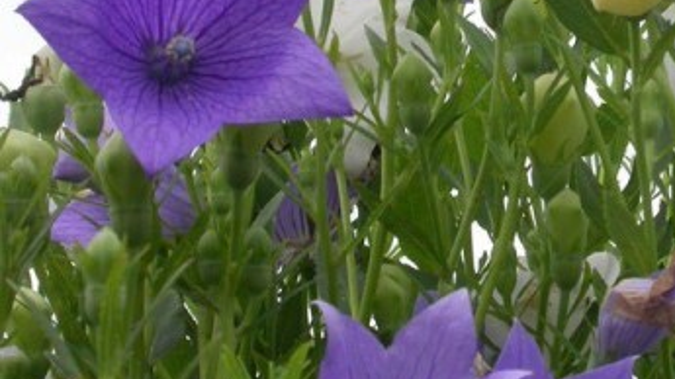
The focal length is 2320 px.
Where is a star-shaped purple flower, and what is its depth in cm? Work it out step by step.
Location: (194, 24)
Opposite edges: (22, 4), (323, 55)
Apparent size = √((323 - 22)² + (55 - 4)²) = 305 px
Physical size ≈ 6.6 cm
Distance = focal length · physical size / apparent size = 2320 · 6.6 / 305 = 50.2 cm
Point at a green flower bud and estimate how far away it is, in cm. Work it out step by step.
Location: (126, 192)
Opposite edges: (110, 137), (143, 243)
Apparent size = √((143 - 110)² + (243 - 137)²) = 111 px
Physical size ≈ 2.3 cm
Distance = focal length · physical size / apparent size = 2320 · 2.3 / 111 = 48.1 cm
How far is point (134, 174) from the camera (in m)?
0.474
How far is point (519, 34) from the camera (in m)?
0.539
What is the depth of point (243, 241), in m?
0.522
